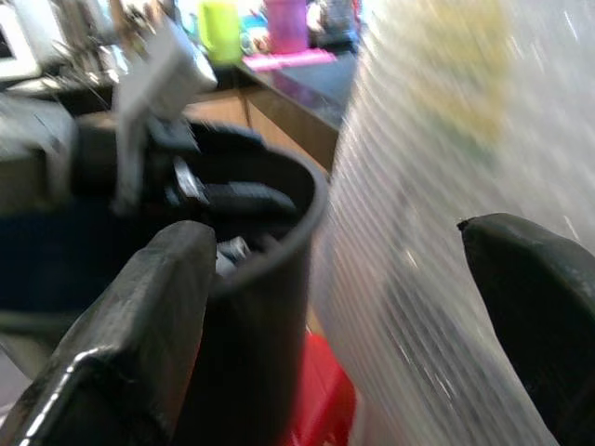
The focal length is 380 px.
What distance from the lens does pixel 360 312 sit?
9.62 inches

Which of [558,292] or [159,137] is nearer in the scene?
[558,292]

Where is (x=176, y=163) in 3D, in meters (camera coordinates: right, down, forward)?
(-0.075, -0.035, 0.233)

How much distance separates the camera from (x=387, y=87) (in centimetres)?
19.1

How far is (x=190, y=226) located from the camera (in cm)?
9.0

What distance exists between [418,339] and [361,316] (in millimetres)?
61

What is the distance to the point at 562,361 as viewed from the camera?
0.226ft

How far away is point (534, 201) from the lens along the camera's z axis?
0.120 metres

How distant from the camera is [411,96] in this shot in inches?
6.79

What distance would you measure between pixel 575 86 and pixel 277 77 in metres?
0.864

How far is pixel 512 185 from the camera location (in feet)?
0.410

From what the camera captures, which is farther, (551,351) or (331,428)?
(331,428)

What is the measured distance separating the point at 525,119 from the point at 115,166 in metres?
0.211

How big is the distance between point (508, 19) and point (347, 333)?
0.688 feet

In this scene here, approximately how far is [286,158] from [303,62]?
695mm

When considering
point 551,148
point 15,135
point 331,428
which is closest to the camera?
point 551,148

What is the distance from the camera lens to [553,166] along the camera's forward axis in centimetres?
11.2

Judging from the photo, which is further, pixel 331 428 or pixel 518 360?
pixel 331 428

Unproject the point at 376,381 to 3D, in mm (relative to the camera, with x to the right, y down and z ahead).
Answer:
(51, 104, 240)

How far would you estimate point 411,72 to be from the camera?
171 millimetres

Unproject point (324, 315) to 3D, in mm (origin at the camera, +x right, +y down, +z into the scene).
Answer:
(23, 78, 304)

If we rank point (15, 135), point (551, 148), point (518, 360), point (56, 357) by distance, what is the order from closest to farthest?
point (56, 357)
point (518, 360)
point (551, 148)
point (15, 135)

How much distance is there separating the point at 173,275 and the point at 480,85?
4.79 inches
